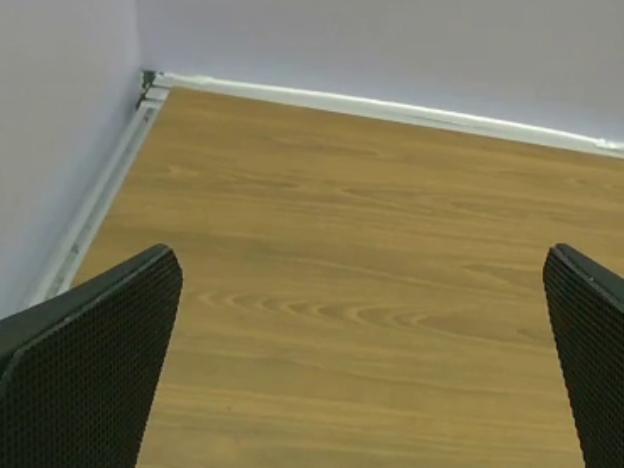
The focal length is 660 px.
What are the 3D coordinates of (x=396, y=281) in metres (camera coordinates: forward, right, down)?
(0.652, 0.084, 0.046)

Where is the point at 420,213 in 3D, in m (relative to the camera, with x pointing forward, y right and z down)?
(0.722, 0.120, -0.023)

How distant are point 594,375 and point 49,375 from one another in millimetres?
87

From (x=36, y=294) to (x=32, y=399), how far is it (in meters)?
0.565

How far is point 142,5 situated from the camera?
78.7cm

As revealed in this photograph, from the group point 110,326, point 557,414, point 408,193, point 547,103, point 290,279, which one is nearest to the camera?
point 110,326

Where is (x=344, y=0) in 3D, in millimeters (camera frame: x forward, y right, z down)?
(753, 37, -272)

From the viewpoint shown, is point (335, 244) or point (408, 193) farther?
point (408, 193)

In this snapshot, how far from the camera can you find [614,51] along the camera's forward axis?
755mm

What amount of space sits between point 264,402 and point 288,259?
15.6cm

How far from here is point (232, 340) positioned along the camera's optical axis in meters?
0.589

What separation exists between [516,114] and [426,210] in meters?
0.218

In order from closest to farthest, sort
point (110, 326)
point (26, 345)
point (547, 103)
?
point (26, 345) < point (110, 326) < point (547, 103)

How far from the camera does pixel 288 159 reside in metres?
0.762

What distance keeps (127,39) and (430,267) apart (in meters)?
0.441

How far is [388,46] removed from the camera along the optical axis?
78.7 cm

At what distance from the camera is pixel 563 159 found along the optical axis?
2.681ft

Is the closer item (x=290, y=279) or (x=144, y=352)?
(x=144, y=352)

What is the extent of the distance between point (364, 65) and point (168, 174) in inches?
10.84

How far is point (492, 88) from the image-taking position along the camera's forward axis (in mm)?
811

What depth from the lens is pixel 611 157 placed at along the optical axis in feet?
2.725

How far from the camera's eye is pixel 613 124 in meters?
0.827

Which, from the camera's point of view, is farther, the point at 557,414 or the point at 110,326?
the point at 557,414
